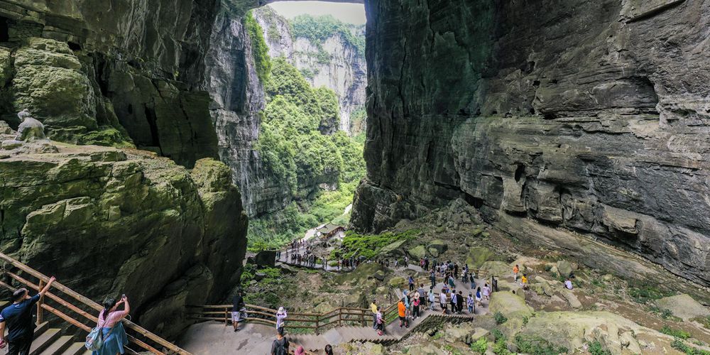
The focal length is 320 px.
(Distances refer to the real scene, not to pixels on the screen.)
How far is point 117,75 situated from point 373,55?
2683 centimetres

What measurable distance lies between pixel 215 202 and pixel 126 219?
4542 mm

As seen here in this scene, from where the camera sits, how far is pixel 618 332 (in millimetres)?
9414

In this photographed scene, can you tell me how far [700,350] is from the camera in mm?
8727

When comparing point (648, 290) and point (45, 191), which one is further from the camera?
point (648, 290)

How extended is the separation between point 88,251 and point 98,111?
8.68 metres

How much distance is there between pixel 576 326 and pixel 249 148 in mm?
45975

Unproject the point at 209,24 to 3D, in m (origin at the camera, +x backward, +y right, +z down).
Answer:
(-26.92, -12.16, -12.81)

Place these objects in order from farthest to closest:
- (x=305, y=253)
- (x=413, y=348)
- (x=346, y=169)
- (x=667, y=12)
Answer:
(x=346, y=169)
(x=305, y=253)
(x=667, y=12)
(x=413, y=348)

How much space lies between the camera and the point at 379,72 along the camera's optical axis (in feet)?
116

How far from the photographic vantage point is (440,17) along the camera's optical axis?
86.7 feet

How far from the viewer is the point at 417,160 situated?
30.7 meters

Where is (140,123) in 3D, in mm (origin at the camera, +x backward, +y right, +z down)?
(-17422, -11637, -2943)

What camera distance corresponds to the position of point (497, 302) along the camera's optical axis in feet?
42.4

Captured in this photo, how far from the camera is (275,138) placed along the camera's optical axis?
56.3 metres

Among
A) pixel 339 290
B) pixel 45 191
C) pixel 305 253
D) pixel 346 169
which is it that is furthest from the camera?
pixel 346 169

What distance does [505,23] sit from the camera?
21094 mm

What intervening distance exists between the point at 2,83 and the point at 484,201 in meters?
24.2

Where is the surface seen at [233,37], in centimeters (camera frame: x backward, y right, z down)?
(-4281, -1612, -1858)

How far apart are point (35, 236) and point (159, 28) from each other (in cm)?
1677

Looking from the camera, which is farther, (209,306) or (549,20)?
(549,20)

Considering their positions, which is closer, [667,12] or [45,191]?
[45,191]

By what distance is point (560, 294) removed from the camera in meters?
13.2
